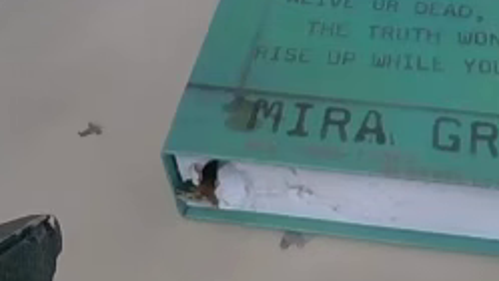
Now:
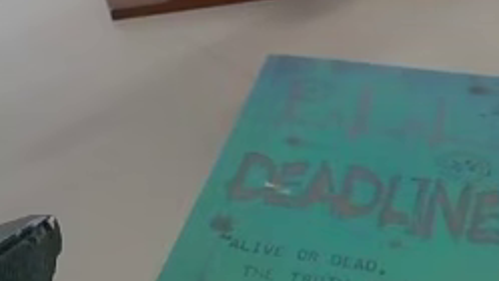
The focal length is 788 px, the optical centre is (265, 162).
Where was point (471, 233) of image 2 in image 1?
out of view
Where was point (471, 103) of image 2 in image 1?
out of view
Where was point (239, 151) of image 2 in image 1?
out of view
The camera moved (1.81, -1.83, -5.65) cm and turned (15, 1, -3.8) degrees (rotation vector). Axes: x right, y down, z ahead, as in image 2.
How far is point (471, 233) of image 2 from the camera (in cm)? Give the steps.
Match in image 1: out of view, so can't triangulate
Estimated depth ≈ 32.1 cm
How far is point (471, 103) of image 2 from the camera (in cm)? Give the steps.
Match in image 1: out of view, so can't triangulate
Estimated depth ≈ 39.8 cm
